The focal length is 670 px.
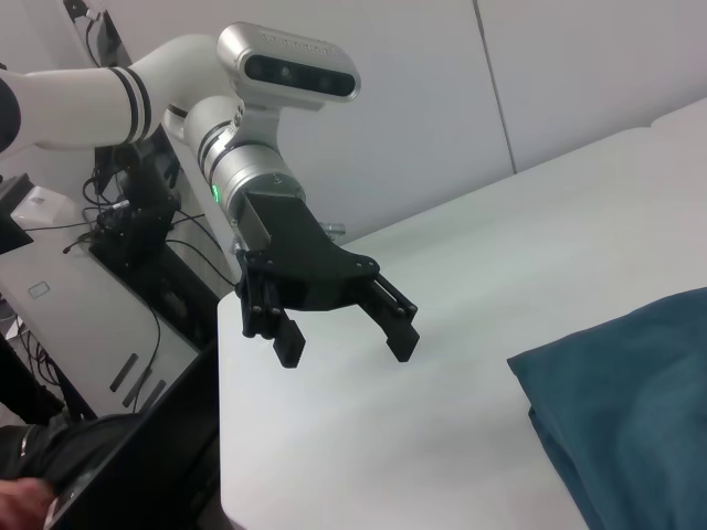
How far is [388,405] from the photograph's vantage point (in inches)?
21.50

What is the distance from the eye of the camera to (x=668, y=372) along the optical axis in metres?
0.47

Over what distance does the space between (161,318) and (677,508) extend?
1.53m

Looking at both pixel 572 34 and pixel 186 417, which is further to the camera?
pixel 572 34

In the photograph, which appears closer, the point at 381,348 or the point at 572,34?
the point at 381,348

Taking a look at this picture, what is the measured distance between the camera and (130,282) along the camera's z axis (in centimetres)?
165.8

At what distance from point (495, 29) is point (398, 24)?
0.12 m

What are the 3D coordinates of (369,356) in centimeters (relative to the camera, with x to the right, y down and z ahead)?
(0.9, 8.3, 62.1)

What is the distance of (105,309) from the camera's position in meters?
1.67

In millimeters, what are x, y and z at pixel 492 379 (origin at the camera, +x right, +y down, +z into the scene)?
(105, 89, 531)

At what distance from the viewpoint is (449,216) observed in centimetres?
84.0

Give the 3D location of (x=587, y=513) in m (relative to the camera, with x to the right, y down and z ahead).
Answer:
(0.131, 0.143, 0.390)

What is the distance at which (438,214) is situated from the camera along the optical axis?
86.0 centimetres

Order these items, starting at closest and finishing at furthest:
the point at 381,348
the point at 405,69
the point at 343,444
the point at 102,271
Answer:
the point at 343,444 → the point at 381,348 → the point at 405,69 → the point at 102,271

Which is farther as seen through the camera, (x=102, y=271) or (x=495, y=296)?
(x=102, y=271)

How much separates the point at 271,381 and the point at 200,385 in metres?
0.11

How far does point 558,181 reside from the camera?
2.692ft

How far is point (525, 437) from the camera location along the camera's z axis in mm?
463

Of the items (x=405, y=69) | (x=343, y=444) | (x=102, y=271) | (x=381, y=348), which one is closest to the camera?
(x=343, y=444)

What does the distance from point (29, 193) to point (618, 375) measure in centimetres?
155.9

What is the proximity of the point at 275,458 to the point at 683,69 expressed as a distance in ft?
2.42

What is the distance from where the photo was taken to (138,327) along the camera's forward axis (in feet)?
5.62

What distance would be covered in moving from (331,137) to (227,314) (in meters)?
0.26
